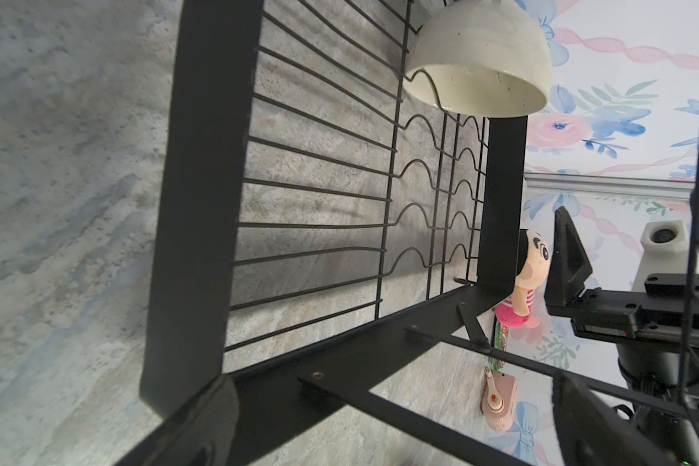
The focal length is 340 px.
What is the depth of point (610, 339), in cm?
26.5
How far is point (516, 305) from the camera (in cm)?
60.8
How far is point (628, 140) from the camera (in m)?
0.637
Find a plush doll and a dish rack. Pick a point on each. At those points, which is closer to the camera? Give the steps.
Plush doll: pixel (514, 315), depth: about 62.3 cm
Dish rack: pixel (354, 20), depth: about 22.4 cm
Comparison: 22.4 < 62.3
Closer to the camera: dish rack
